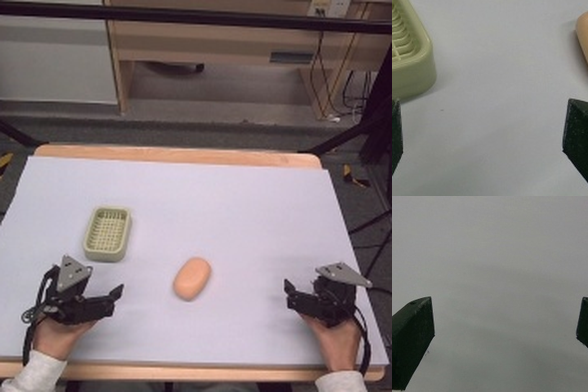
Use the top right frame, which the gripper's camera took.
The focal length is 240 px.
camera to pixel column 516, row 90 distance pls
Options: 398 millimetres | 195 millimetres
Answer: 195 millimetres
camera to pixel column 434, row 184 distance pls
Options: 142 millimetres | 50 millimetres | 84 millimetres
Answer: 142 millimetres
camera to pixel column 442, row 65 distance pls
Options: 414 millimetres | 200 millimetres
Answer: 200 millimetres
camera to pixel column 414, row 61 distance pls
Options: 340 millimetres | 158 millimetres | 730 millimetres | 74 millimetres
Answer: 158 millimetres
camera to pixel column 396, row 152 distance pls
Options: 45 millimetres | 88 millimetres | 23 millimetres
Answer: 88 millimetres
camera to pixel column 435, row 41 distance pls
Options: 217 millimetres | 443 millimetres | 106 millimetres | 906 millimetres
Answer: 217 millimetres
